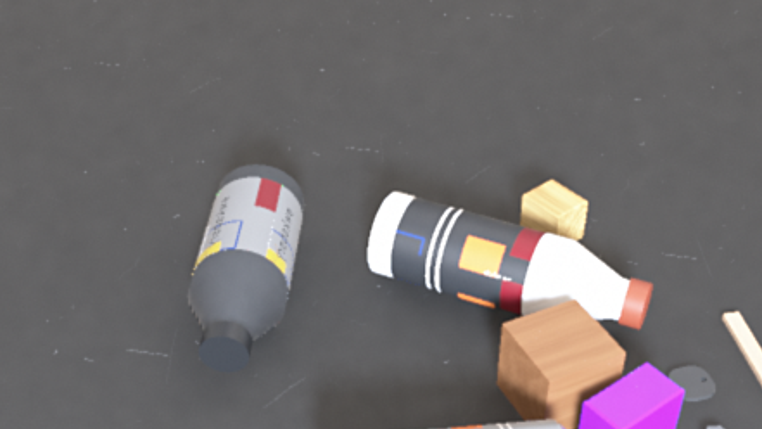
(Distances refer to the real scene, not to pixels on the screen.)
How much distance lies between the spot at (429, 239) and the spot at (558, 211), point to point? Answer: roughly 4.1 in
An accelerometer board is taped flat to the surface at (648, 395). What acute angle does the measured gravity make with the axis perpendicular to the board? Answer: roughly 0°
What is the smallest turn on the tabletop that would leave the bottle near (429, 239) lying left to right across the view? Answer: roughly 25°
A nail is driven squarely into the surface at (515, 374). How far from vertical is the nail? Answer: roughly 90°
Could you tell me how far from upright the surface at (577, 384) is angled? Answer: roughly 0°
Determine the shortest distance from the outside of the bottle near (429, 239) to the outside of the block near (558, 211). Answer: roughly 1.2 in
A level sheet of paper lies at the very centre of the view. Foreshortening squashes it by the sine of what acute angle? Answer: roughly 38°
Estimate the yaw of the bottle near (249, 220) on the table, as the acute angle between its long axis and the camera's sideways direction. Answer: roughly 87°
